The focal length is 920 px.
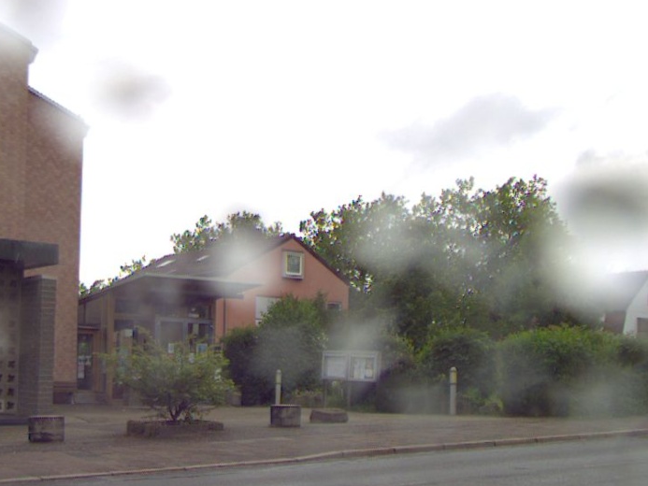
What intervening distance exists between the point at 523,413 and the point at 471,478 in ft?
35.7

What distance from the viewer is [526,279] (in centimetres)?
4987

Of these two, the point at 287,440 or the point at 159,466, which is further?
the point at 287,440

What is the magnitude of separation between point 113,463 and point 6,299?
9707 millimetres

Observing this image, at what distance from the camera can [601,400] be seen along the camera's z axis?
2366 centimetres

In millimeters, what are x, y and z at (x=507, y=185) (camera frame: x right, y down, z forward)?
(13139, -3898, 71512)

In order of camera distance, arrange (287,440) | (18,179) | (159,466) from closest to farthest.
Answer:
1. (159,466)
2. (287,440)
3. (18,179)

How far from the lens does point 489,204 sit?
222 ft

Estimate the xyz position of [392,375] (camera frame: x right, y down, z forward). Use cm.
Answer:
(184, 357, 2614)

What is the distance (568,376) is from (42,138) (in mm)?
16623

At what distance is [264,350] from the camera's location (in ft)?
99.6

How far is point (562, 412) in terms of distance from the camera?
21689 mm

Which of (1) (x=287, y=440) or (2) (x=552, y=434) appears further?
(2) (x=552, y=434)

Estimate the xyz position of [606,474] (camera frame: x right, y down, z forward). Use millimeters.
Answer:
(3219, 2601, 11112)

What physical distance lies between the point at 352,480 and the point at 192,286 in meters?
19.3

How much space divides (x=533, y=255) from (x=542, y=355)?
29775 mm

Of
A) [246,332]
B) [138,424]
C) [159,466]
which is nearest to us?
[159,466]

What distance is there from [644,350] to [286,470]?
1636cm

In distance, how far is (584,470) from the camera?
456 inches

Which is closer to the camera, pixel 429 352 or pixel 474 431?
pixel 474 431

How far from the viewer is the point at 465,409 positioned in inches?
860

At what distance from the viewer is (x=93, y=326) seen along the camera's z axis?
97.0ft

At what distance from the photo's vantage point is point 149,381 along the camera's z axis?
55.2 ft
